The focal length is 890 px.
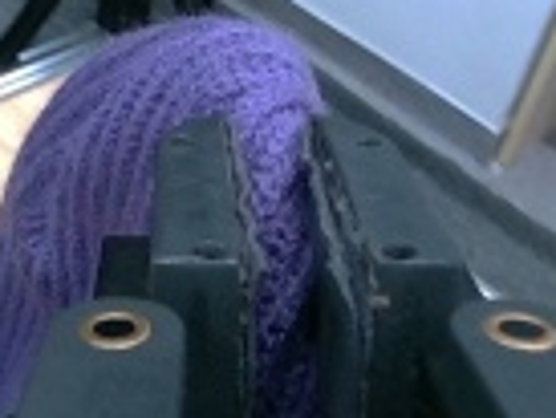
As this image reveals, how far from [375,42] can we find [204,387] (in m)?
1.72

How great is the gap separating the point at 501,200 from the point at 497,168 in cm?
9.0

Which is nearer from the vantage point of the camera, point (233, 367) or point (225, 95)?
point (233, 367)

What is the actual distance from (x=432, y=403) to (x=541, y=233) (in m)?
1.55

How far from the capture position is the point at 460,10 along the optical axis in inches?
62.09

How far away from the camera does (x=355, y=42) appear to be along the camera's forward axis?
177.7 cm

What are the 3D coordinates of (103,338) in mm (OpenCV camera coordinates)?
(-14, 10, 69)

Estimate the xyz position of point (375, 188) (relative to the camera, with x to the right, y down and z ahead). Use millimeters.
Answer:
(10, -2, 92)

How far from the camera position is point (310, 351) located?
0.320 ft

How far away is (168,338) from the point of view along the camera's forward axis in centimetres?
6.9

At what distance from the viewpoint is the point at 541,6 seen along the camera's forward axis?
4.801 feet

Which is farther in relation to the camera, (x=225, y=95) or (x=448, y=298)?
(x=225, y=95)

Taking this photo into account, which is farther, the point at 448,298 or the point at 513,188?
the point at 513,188

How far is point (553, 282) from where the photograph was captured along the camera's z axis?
1.50 m

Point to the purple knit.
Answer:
(119, 152)

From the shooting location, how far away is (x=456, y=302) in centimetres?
8.0

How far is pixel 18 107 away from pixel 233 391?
0.64 metres

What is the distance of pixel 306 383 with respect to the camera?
9.7cm
